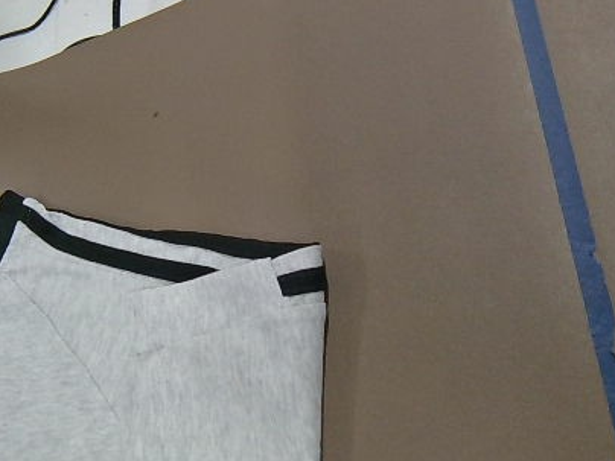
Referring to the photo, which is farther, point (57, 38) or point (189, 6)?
point (57, 38)

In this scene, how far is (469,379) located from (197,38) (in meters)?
0.269

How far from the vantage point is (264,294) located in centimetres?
33.9

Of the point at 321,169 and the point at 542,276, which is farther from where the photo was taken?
the point at 321,169

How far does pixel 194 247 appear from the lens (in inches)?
14.97

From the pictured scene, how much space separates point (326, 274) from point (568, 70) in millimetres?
148

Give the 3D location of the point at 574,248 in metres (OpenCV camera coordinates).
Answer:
(0.114, 0.008, 0.309)

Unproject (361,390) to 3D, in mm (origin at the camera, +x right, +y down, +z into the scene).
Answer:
(25, 73, 321)

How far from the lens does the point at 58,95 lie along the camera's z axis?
0.474m

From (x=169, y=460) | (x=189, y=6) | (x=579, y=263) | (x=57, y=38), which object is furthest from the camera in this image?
(x=57, y=38)

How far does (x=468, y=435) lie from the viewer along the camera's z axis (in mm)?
295

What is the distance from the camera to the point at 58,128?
1.518 feet

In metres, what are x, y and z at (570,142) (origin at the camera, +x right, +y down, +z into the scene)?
(0.118, -0.039, 0.327)

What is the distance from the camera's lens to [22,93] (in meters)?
0.489

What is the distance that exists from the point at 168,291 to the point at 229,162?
3.22 inches

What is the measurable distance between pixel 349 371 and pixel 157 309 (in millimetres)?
113

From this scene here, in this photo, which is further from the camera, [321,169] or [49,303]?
[49,303]

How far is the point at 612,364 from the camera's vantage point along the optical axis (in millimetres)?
286

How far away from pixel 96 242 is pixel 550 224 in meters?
0.247

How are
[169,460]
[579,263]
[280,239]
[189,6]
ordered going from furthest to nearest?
[189,6] → [280,239] → [169,460] → [579,263]

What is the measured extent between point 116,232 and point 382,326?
0.168 metres

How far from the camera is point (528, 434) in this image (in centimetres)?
28.7

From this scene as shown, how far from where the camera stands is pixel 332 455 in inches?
12.36
